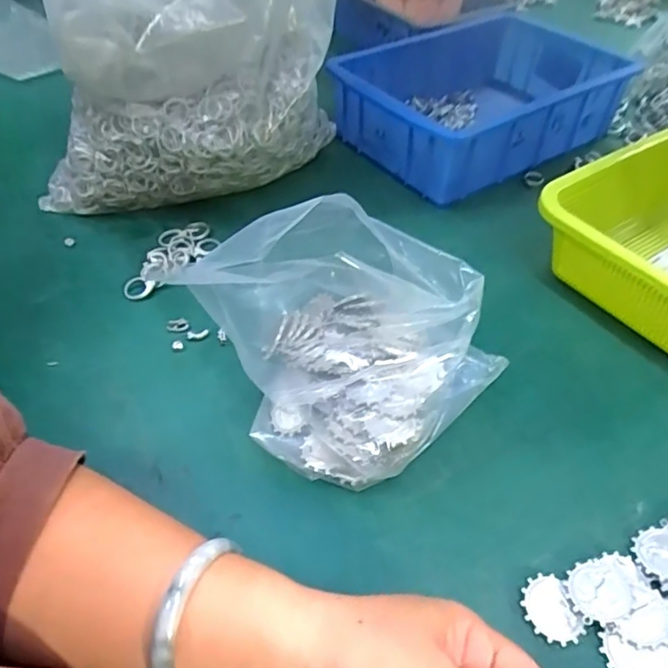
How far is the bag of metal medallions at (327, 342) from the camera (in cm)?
35.2
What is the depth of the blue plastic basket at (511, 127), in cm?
64.4
